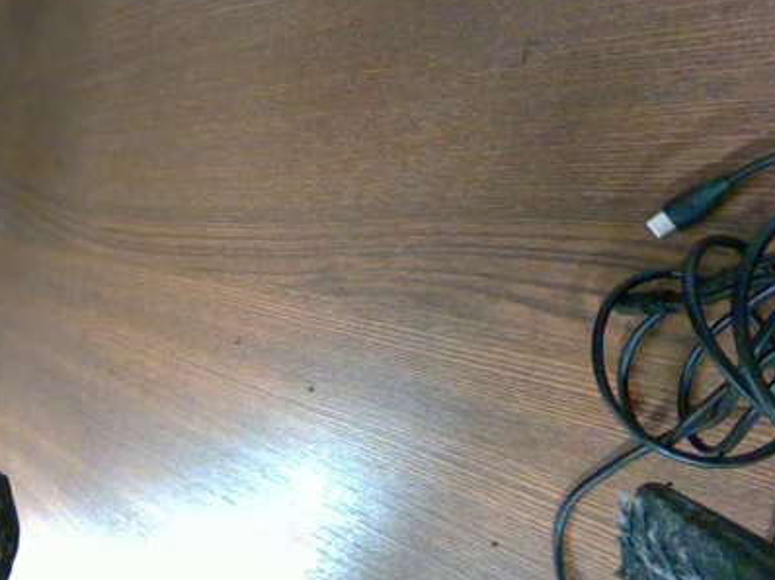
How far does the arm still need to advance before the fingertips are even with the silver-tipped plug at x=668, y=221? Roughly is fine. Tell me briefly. The gripper's remaining advance to be level with the silver-tipped plug at x=668, y=221 is 14 centimeters.
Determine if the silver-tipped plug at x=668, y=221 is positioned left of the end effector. Nope.
